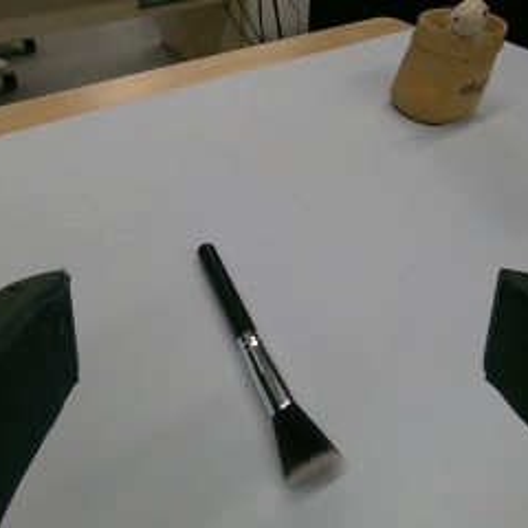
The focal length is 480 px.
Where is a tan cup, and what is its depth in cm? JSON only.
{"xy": [443, 75], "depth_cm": 40.1}
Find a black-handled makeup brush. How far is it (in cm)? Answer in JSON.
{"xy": [311, 456], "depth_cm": 20.3}
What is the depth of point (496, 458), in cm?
21.3
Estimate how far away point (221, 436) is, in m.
0.217
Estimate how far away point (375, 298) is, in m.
0.280
